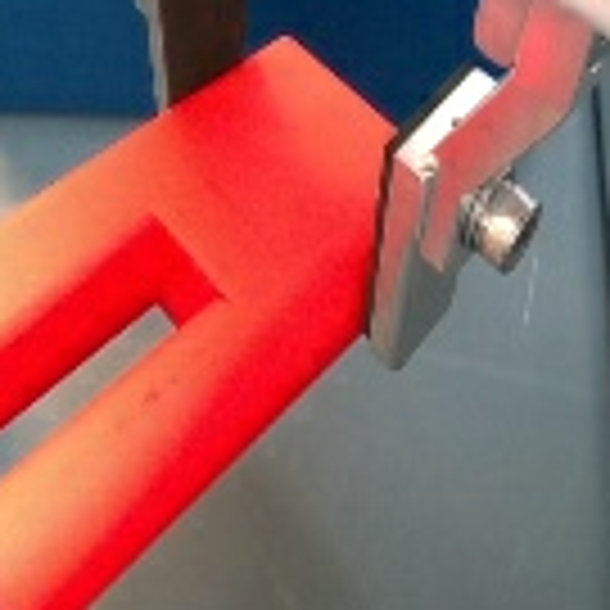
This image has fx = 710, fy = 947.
distance from camera to point (404,246)? Reply in plain English. Point (404,246) appears at a camera distance of 12.1 cm.
Depth check: is point (219,539) in front of point (38,151) from the camera's point of view? Write 1 for yes and 0 for no. 1
Is point (585,539) farther from the camera than point (399,246), or is it the other way around? Reply in plain English. Comparing point (399,246) and point (585,539), the more distant object is point (585,539).
Would you say point (603,562) lies more than 9 cm from where the camera is? Write 1 for yes and 0 for no. 1
How far from the camera would you say point (413,295) is? Reply in plain English. The estimated depth of point (413,295) from the camera is 13.1 cm.
How much distance lies between point (404,246) and point (413,295), point to point? Reply in plain English. The distance from point (404,246) to point (413,295) is 1.2 cm.
Straight-line distance, point (585,539) to point (603,562)? Reply in plain English. The vector from point (585,539) to point (603,562) has a length of 0.7 cm.
Estimate, in the real 3D scene, the distance from point (399,246) to point (38,151). Reply in plain English. The distance from point (399,246) to point (38,151) is 19.4 cm.
